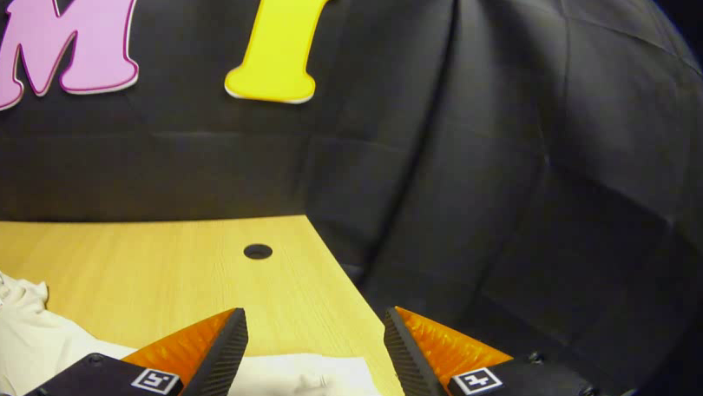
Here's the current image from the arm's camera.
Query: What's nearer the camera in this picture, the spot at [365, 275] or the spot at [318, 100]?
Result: The spot at [318, 100]
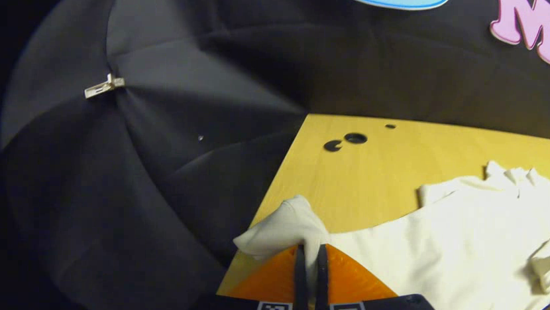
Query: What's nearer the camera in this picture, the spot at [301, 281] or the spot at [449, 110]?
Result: The spot at [301, 281]
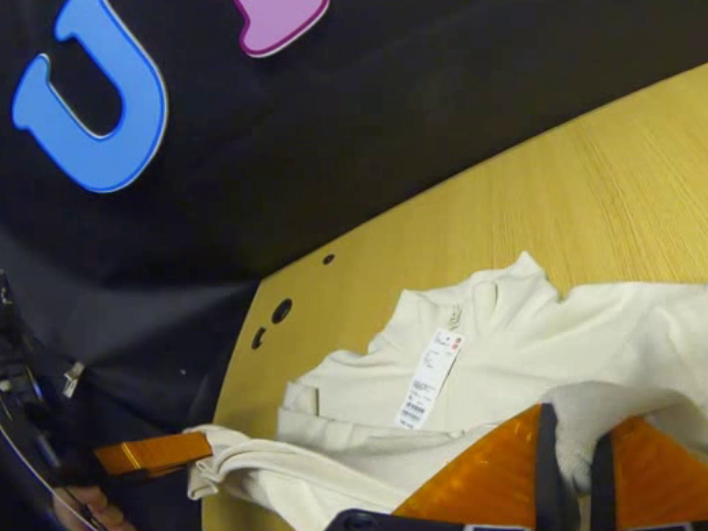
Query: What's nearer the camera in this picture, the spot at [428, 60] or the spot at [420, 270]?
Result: The spot at [428, 60]
